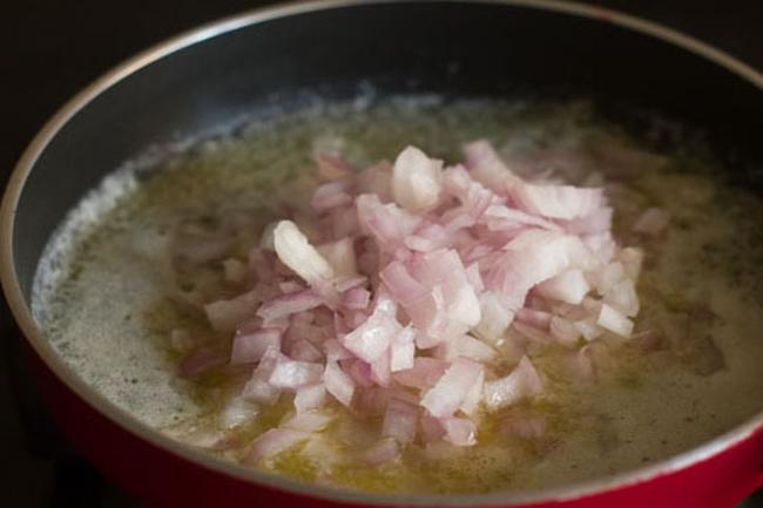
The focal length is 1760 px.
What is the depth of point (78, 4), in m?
0.57
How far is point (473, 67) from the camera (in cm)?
51.7
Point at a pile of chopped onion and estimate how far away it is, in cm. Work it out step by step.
Pixel: (419, 296)
Endpoints: (183, 366), (662, 225)
Apparent size = √((662 − 183)² + (366 − 225)²) = 499 px
Real size ≈ 11.8 cm
Depth = focal length × real size / apparent size = 1760 × 11.8 / 499 = 41.6 cm
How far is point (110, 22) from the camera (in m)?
0.56
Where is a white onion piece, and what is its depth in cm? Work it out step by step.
Pixel: (556, 200)
Endpoints: (512, 196), (602, 203)
Apparent size = √((602 − 512)² + (203 − 196)²) = 90 px
Real size ≈ 2.2 cm
Depth = focal length × real size / apparent size = 1760 × 2.2 / 90 = 43.0 cm
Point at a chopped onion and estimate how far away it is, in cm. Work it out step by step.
Pixel: (416, 180)
Endpoints: (412, 147), (419, 211)
Apparent size = √((419 − 412)² + (211 − 147)²) = 64 px
Real size ≈ 1.6 cm
Depth = focal length × real size / apparent size = 1760 × 1.6 / 64 = 44.0 cm
